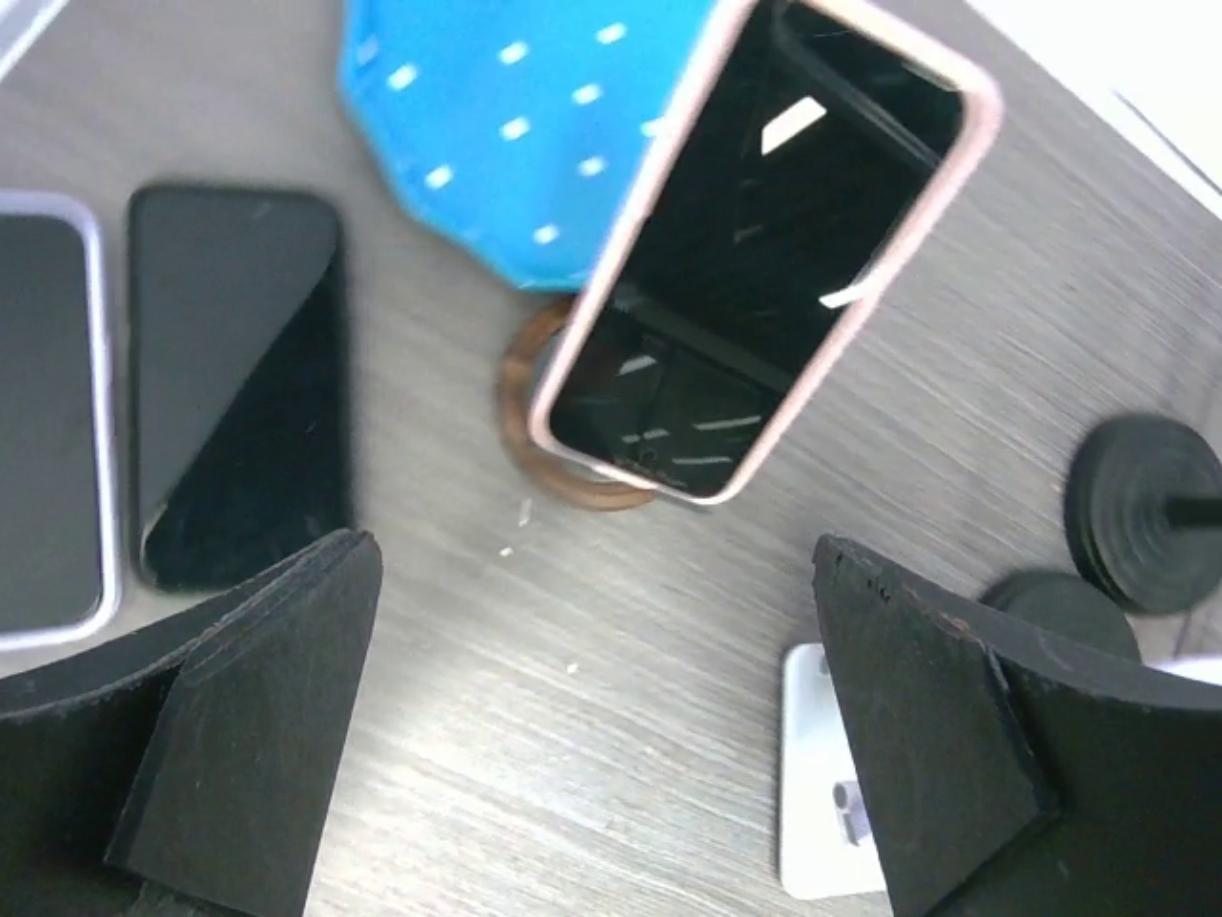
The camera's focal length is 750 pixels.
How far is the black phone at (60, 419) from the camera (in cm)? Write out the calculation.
Actual size ≈ 15.5 cm
Opposite edges: (60, 197), (60, 640)
Size in pixels = 640 - 197 = 443 px
Depth = focal length · actual size / size in pixels = 750 · 15.5 / 443 = 26.2 cm
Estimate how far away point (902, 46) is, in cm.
17.9
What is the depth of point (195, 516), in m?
0.263
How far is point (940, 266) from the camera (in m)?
0.386
